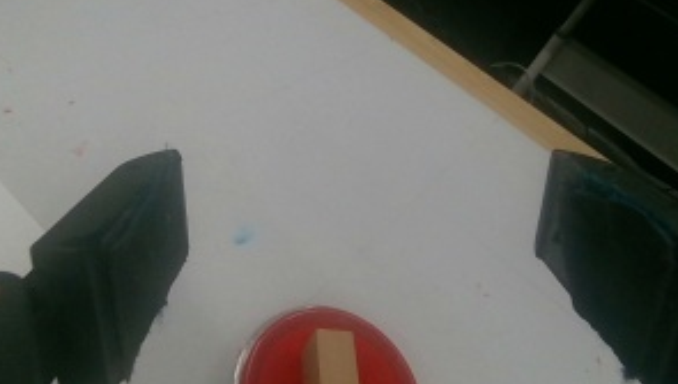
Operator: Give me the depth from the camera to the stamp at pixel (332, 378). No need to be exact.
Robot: 0.18 meters
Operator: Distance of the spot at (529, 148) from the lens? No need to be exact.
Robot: 0.41 meters
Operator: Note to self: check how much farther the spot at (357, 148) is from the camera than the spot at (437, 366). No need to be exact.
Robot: 0.09 meters
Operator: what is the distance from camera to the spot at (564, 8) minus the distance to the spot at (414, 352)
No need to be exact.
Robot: 1.23 meters
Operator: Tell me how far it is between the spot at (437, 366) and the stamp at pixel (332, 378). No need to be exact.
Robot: 0.08 meters
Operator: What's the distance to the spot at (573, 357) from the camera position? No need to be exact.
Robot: 0.28 meters
